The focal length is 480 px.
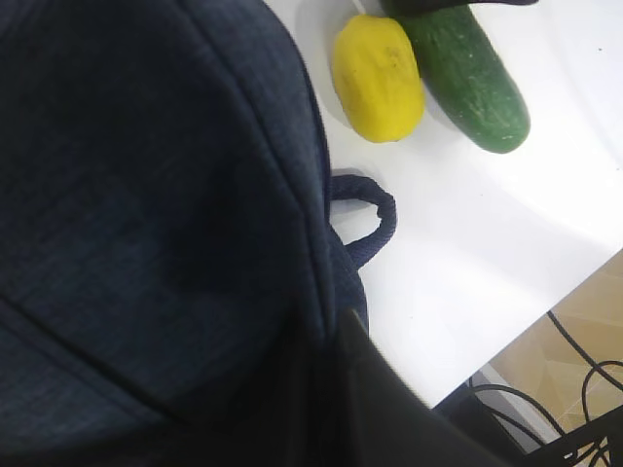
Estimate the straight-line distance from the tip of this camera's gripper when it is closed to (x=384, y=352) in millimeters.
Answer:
215

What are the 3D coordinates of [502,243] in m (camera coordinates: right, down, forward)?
(0.140, 0.019, 0.351)

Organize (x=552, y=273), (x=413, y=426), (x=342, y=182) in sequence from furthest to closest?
(x=552, y=273)
(x=342, y=182)
(x=413, y=426)

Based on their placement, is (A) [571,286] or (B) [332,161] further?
(A) [571,286]

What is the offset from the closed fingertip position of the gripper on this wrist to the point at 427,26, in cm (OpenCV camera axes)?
(5.9, -13.7, 13.6)

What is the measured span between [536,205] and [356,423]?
13.08 inches

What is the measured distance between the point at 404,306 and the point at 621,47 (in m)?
0.26

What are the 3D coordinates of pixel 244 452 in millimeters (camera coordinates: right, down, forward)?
(-9, 31, 63)

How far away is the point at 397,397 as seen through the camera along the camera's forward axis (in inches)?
3.13

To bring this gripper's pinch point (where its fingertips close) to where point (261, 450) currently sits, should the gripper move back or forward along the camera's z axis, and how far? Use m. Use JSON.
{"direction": "back", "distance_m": 0.056}

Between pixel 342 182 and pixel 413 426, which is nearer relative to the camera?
pixel 413 426

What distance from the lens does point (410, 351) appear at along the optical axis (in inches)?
13.01

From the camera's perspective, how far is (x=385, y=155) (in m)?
0.31

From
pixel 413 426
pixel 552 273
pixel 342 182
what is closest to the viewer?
pixel 413 426

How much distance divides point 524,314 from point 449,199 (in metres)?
0.12

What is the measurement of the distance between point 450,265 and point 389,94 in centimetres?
14.1

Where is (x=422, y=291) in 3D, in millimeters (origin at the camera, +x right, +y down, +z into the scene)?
(77, 51, 329)

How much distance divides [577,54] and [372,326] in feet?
0.82

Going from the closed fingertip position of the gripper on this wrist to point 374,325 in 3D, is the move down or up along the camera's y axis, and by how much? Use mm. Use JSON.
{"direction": "down", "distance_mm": 36}

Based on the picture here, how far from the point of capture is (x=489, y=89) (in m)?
0.26

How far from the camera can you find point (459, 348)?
1.139ft

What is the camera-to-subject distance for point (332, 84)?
0.29 metres

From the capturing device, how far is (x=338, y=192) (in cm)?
29.2

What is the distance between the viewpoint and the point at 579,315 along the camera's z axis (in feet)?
4.65

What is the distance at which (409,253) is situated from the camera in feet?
1.05

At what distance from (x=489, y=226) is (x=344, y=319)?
263 millimetres
